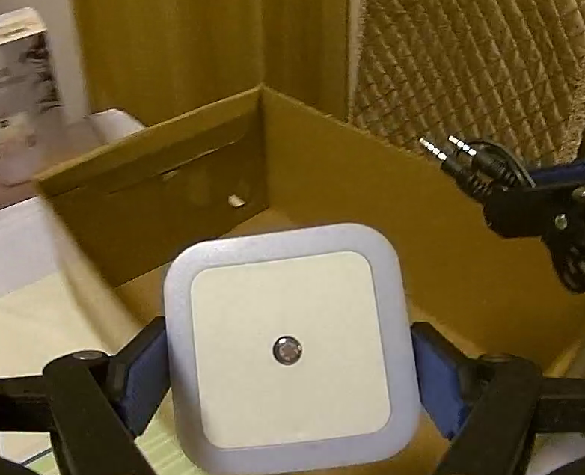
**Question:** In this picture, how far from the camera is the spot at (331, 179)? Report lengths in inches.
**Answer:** About 16.7 in.

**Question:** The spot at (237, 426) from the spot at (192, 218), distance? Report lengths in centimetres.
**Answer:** About 34.8 cm.

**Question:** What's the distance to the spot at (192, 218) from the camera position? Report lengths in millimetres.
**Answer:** About 454 mm.

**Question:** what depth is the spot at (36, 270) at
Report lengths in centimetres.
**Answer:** About 46.0 cm.

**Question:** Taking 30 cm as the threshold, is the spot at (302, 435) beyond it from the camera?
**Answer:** No.

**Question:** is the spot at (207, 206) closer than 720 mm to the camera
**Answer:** Yes.

